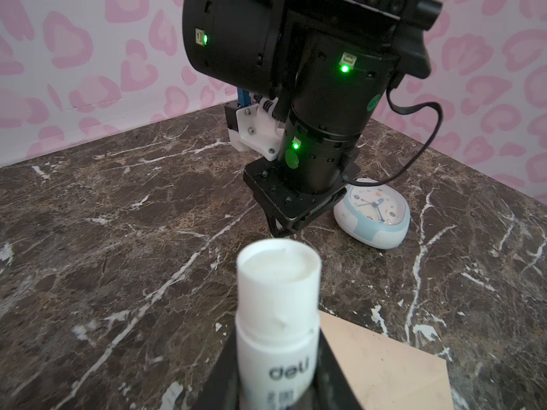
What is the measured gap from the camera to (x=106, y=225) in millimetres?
281

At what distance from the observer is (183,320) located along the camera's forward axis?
22.1 cm

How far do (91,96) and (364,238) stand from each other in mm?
479

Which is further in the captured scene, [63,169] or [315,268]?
[63,169]

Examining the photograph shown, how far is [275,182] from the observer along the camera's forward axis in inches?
7.57

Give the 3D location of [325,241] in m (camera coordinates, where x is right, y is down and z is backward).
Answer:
(0.068, 0.045, -0.305)

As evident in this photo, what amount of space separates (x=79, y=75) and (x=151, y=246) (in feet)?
0.98

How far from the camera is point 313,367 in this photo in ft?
0.22

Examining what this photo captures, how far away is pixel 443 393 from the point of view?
0.20 m

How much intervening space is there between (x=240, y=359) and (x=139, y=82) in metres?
0.50

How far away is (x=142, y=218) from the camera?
0.965ft

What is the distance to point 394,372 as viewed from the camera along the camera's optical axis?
0.21 m

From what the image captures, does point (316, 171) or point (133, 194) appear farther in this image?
point (133, 194)

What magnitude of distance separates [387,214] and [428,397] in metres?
0.18

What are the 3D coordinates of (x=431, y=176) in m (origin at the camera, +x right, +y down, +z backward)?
(0.304, -0.051, -0.440)

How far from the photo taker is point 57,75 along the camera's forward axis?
34.4cm

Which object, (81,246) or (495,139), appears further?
(495,139)

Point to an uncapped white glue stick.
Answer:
[277,305]
